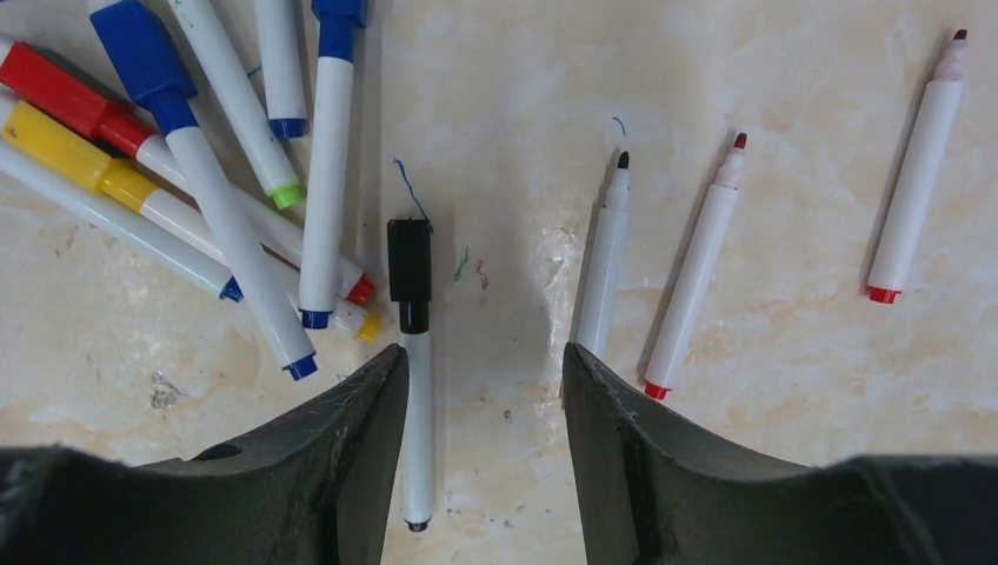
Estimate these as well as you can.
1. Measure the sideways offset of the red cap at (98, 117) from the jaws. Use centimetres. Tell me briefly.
9.9 centimetres to the left.
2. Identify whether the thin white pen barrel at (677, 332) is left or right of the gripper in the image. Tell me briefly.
Right, as far as I can tell.
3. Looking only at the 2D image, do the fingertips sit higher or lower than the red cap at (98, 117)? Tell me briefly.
In the 2D image, the fingertips appear lower than the red cap at (98, 117).
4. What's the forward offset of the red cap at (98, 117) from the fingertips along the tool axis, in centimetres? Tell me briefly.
3.6 centimetres in the pointing direction.
